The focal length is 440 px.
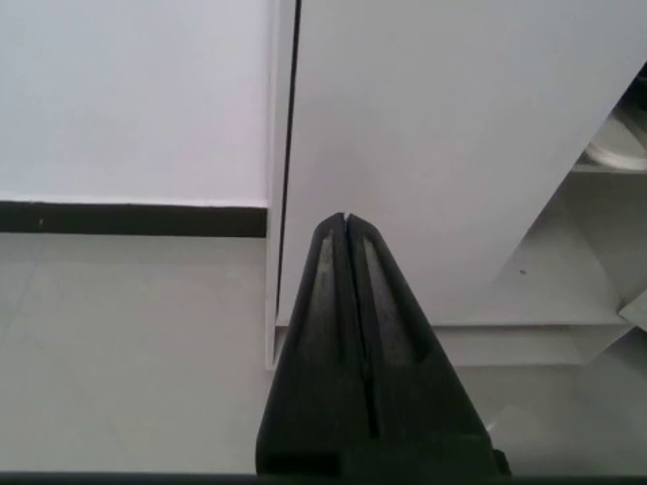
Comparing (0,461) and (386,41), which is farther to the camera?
(0,461)

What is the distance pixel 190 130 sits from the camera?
0.643 meters

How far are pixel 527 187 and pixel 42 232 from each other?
756mm

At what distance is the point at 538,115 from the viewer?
0.352 m

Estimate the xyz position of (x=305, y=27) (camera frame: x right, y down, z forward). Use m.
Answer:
(-0.012, -0.139, 0.281)

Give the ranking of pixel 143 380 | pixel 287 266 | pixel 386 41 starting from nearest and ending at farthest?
pixel 386 41
pixel 287 266
pixel 143 380

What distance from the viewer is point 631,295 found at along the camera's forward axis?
2.103ft

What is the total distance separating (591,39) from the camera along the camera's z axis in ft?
1.015

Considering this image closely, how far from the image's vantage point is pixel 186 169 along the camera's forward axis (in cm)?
69.0

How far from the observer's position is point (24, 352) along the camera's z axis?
0.620 metres

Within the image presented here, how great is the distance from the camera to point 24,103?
58.7cm

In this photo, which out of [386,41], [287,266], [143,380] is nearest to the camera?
[386,41]

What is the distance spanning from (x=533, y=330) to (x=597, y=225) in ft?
0.666

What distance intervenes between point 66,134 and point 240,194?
27.5 cm

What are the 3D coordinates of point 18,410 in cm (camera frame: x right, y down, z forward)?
(-42.1, 23.2, 57.1)

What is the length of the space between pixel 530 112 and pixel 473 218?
0.119 metres

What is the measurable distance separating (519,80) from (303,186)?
18.7 centimetres

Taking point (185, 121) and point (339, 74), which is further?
point (185, 121)

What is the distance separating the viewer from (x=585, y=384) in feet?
2.387

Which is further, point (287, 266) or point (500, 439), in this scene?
point (500, 439)

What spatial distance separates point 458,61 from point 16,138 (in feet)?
2.083

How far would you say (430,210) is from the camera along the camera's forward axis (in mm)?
421

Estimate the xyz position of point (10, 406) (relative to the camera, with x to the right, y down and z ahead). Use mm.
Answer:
(-435, 227, 573)
